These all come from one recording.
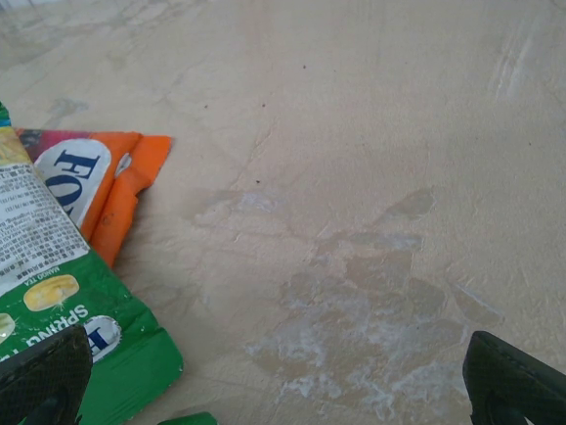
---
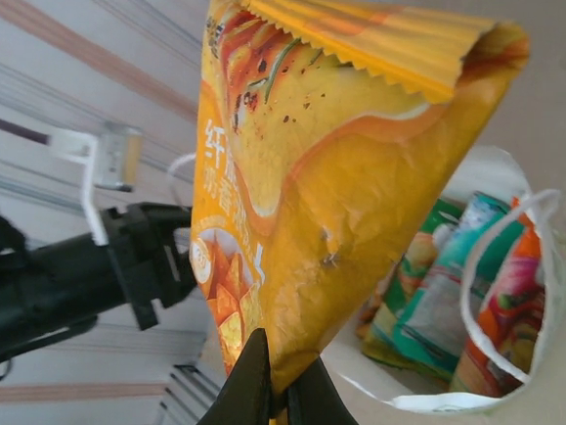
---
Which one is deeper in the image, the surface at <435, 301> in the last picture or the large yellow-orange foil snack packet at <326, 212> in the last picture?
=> the surface at <435, 301> in the last picture
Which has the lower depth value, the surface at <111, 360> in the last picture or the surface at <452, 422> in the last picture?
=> the surface at <452, 422> in the last picture
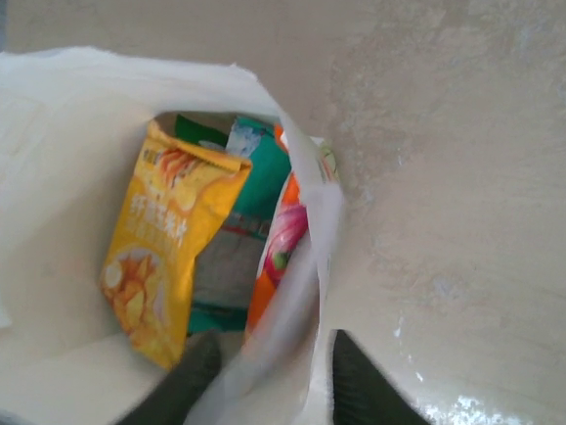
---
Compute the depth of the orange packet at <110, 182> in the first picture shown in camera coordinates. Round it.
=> about 8 inches
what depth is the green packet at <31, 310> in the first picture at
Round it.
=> about 5 inches
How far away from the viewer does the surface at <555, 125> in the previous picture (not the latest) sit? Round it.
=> about 17 inches
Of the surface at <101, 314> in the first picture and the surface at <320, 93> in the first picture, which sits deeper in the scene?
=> the surface at <320, 93> in the first picture
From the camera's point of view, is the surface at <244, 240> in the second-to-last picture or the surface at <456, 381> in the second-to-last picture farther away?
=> the surface at <456, 381> in the second-to-last picture
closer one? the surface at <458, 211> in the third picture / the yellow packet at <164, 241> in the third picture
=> the yellow packet at <164, 241> in the third picture
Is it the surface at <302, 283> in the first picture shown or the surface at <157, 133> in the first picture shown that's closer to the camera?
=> the surface at <302, 283> in the first picture shown
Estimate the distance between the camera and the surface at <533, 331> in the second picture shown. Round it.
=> about 11 inches
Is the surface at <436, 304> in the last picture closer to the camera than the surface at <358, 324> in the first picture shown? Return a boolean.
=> false
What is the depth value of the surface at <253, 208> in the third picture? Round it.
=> about 11 inches
